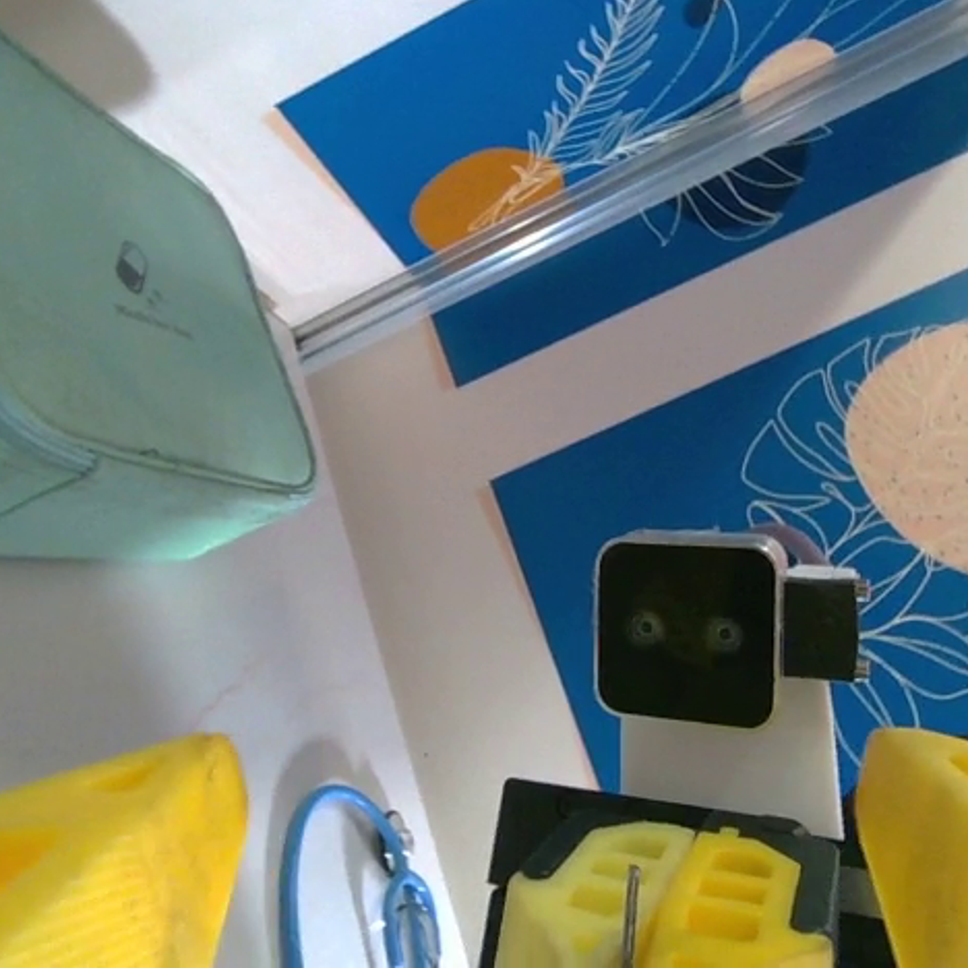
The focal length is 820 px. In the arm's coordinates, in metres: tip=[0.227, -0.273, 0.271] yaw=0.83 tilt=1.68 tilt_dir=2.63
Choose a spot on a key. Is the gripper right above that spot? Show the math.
Key: at (631, 913)
Going straight down, the gripper lands: left of the picture
Error right in the picture ≈ 0.036 m
Error up in the picture ≈ 0.020 m
Picture right, in the arm's axes = (cos(yaw), sin(yaw)) = (cos(0.83), sin(0.83)) = (0.675, 0.738)
Picture up, in the arm's axes = (-sin(yaw), cos(yaw)) = (-0.738, 0.675)
Move = error right * picture right + error up * picture up = 0.036 * (0.675, 0.738) + 0.020 * (-0.738, 0.675) = (0.010, 0.040) m
Target = tip + move = (0.227, -0.273) + (0.010, 0.040) = (0.237, -0.233) m
Distance to move = sqrt(0.010^2 + 0.040^2) = 0.041 m
Lined up (within 0.02 m)? 0.041 >= 0.02, so no
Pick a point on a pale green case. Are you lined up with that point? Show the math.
Pale green case: at (40, 327)
Going straight down, the gripper lands: left of the picture
Error right in the picture ≈ -0.128 m, ignoring height (the point only appears right of the landing spot because of the viewpoint)
Error up in the picture ≈ 0.236 m
Picture right, in the arm's axes = (cos(yaw), sin(yaw)) = (cos(0.83), sin(0.83)) = (0.675, 0.738)
Picture up, in the arm's axes = (-sin(yaw), cos(yaw)) = (-0.738, 0.675)
Move = error right * picture right + error up * picture up = -0.128 * (0.675, 0.738) + 0.236 * (-0.738, 0.675) = (-0.261, 0.065) m
Target = tip + move = (0.227, -0.273) + (-0.261, 0.065) = (-0.034, -0.208) m
Distance to move = sqrt((-0.261)^2 + 0.065^2) = 0.269 m
Lined up (within 0.02 m)? 0.269 >= 0.02, so no
